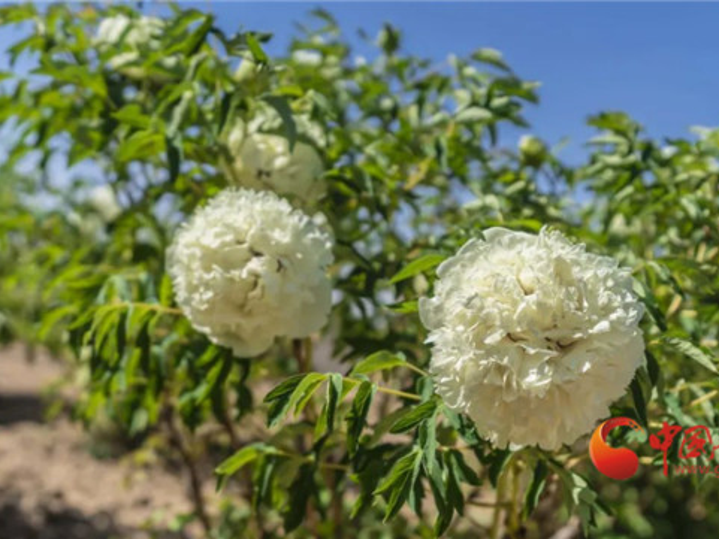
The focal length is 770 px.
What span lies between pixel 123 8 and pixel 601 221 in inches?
55.1

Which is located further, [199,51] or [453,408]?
[199,51]

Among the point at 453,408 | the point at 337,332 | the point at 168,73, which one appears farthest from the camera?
the point at 337,332

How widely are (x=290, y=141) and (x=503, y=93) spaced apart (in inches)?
25.0

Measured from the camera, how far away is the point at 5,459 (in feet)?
17.3

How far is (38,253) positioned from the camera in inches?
95.0

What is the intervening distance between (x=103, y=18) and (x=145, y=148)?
654mm

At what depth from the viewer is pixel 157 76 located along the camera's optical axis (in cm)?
184

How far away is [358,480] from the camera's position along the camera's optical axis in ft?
4.50

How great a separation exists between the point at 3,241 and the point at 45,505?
8.68ft

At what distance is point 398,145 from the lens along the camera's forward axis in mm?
1702

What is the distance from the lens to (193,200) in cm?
184

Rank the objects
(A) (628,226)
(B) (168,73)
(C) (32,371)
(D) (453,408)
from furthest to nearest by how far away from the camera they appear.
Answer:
1. (C) (32,371)
2. (A) (628,226)
3. (B) (168,73)
4. (D) (453,408)

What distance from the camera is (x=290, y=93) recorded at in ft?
5.40

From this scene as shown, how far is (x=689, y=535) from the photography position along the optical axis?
12.2ft

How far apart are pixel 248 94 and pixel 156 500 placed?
12.5 feet

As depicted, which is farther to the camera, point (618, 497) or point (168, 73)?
point (618, 497)

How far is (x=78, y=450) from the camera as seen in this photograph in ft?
18.6

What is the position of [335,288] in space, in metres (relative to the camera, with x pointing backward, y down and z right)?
(-1.74, 0.04, -0.05)

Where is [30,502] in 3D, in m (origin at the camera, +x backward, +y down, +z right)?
(-4.44, 1.33, -1.88)

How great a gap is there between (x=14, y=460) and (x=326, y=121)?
4483 mm

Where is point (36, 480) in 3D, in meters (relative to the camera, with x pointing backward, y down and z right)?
(-4.89, 1.33, -2.03)

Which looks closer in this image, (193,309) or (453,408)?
(453,408)
